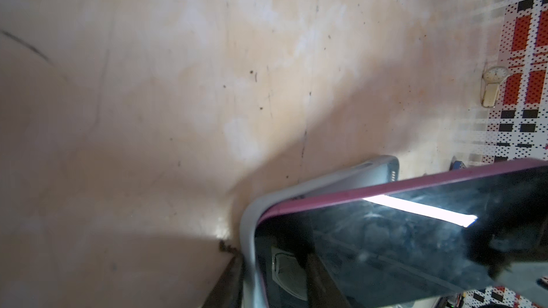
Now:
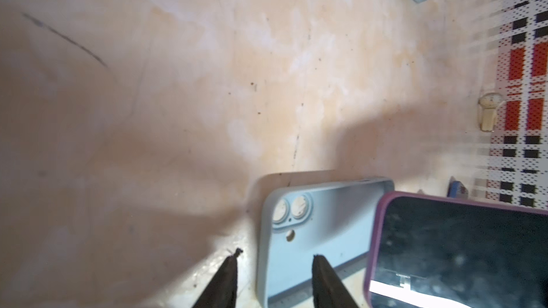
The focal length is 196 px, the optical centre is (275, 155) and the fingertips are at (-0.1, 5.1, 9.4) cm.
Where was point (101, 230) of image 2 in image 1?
[73, 275]
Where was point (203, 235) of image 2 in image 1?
[204, 258]
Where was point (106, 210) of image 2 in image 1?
[77, 249]
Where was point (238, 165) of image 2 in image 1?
[238, 173]
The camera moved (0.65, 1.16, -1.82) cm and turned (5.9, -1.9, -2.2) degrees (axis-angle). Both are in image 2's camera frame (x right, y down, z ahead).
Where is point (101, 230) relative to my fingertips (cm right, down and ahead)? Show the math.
Same point in image 1: (73, 275)
Lens distortion: small
With the camera's turn undone = (73, 275) rotated by (-5.9, 1.9, 2.2) degrees = (68, 292)
Parallax in y = 292 - 230 = 62 px
Pixels from centre = 292 - 155 = 137 px
Depth = (focal length · move down - pixels from centre · move ahead) / parallax = (196 · 1.16 - 137 · (-1.82)) / 62 = (227.36 - (-249.34)) / 62 = 476.7 / 62 = 7.7 cm
Right of the camera ≈ -6.8 cm
Down from the camera ≈ 2.7 cm
From the fingertips = (right, down, depth) - fingertips = (-6.8, 2.7, 7.7) - (-0.1, 5.1, 9.4) = (-6.7, -2.4, -1.7) cm
Would closing now pinch that exact spot? no
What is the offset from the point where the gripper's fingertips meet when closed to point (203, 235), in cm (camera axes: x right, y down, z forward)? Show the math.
Same point in image 1: (204, 258)
Lens distortion: small
With the camera's turn undone = (204, 258) rotated by (-5.9, 1.9, 2.2) degrees = (203, 281)
Parallax in y = 281 - 235 = 46 px
Pixels from centre = 281 - 155 = 126 px
Depth = (focal length · move down - pixels from centre · move ahead) / parallax = (196 · 1.16 - 126 · (-1.82)) / 46 = (227.36 - (-229.32)) / 46 = 456.68 / 46 = 9.9 cm
Right of the camera ≈ -3.6 cm
Down from the camera ≈ 3.8 cm
From the fingertips = (right, down, depth) - fingertips = (-3.6, 3.8, 9.9) - (-0.1, 5.1, 9.4) = (-3.5, -1.3, 0.5) cm
Would closing now pinch that exact spot? maybe
